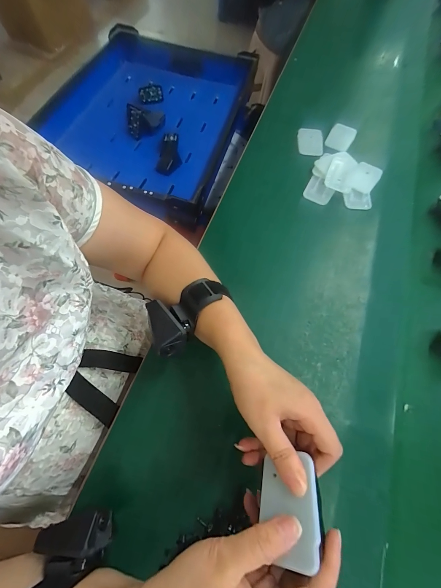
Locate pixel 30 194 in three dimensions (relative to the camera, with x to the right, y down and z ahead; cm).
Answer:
(-12.5, -6.6, 17.7)

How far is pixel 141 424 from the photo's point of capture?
0.967 ft

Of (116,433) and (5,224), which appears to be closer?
(5,224)

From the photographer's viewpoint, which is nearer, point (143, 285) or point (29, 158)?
point (29, 158)

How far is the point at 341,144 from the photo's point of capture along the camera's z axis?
51.7cm

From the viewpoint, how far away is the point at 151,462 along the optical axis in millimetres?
279

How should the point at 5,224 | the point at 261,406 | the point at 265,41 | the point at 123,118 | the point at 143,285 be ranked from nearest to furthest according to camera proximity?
the point at 5,224 → the point at 261,406 → the point at 143,285 → the point at 123,118 → the point at 265,41

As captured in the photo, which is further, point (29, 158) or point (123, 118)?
point (123, 118)

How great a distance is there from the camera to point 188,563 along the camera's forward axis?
0.175 meters

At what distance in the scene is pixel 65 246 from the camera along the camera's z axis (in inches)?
8.29

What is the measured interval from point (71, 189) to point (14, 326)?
0.115 metres

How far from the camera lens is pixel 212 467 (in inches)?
11.00

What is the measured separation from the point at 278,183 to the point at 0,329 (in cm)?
44.4

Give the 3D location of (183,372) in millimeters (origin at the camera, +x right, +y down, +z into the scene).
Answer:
(-44, 93, 311)

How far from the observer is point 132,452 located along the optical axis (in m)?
0.281

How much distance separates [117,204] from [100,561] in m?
0.323

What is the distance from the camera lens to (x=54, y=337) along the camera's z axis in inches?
9.14

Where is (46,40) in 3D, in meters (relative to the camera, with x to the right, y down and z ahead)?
(-0.916, -1.337, 1.425)

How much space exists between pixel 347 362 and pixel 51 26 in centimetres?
205.8

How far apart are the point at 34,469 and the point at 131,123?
759 mm

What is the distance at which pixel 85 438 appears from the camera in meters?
0.319

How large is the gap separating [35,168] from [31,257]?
0.202 ft

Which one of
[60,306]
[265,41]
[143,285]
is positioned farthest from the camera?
[265,41]
